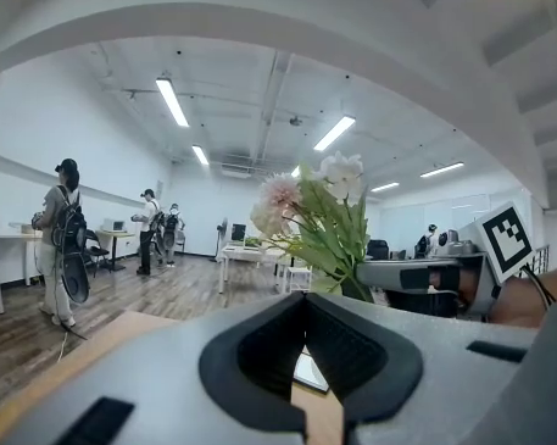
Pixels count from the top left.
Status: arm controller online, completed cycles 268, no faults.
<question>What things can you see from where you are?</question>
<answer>I can see flowers, people with backpacks, tables, chairs, ceiling lights and a black-and-white marker.</answer>
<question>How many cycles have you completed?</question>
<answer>268 cycles</answer>
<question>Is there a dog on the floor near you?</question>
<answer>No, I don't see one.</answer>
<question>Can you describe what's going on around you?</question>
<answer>I'm in a bright, white-walled room with a wood-look floor and long ceiling lights. Several people are standing around the room, some wearing backpacks and working near tables. Close to me there are flowers with green leaves, and a black-and-white square marker is off to the right.</answer>
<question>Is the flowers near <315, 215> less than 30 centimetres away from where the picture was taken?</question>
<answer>yes</answer>
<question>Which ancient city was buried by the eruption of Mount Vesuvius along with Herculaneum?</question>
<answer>Pompeii</answer>
